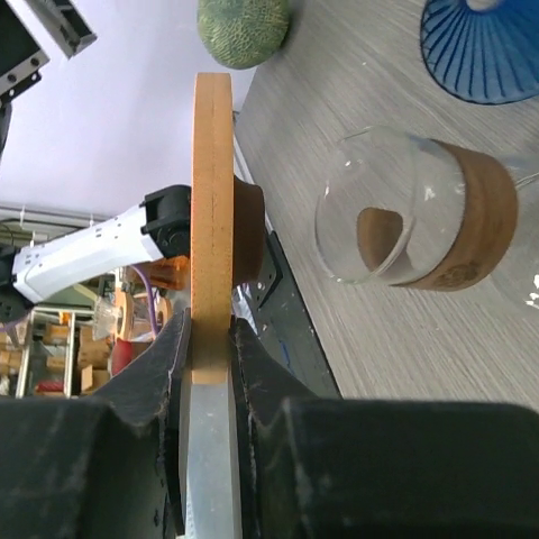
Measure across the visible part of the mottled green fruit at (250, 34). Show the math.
Actual size ≈ 11.1 cm
Edge pixels: (199, 34), (285, 34)
Size in pixels = 285 − 199 = 86 px
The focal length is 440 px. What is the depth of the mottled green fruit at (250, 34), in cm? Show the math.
Distance from the camera = focal length × actual size / size in pixels = 440 × 11.1 / 86 = 56.8 cm
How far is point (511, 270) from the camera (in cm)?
26.2
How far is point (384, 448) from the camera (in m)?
0.032
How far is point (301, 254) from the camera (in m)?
0.496
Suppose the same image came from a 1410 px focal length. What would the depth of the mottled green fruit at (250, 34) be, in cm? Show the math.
Distance from the camera = focal length × actual size / size in pixels = 1410 × 11.1 / 86 = 182.0 cm
